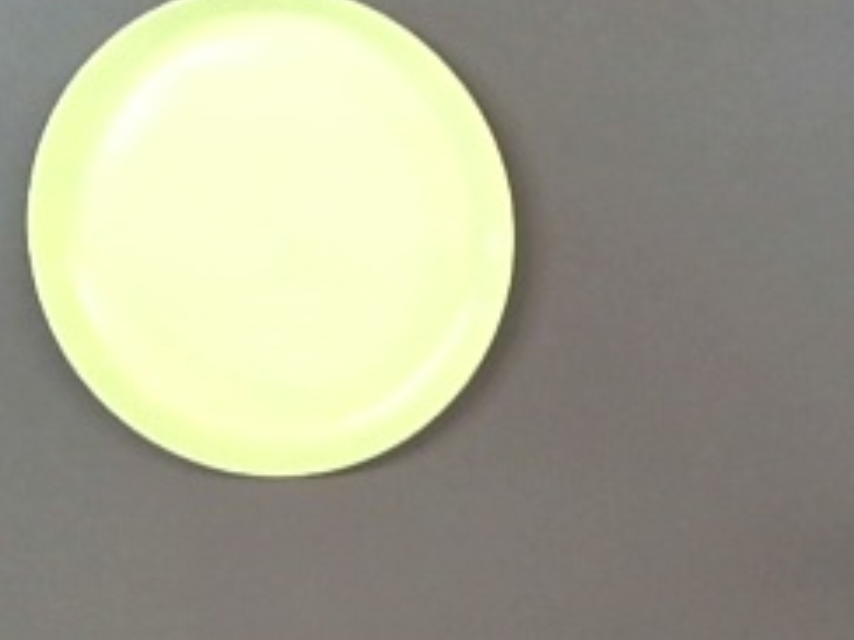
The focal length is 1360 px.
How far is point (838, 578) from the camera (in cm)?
57.0
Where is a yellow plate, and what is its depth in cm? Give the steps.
Pixel: (267, 180)
Edges: (29, 229), (512, 229)
Span in pixels = 512 − 29 = 483 px
Actual span ≈ 18.6 cm
Depth = focal length × actual span ÷ span in pixels = 1360 × 18.6 ÷ 483 = 52.4 cm
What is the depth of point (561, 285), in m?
0.541
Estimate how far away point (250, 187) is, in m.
0.526
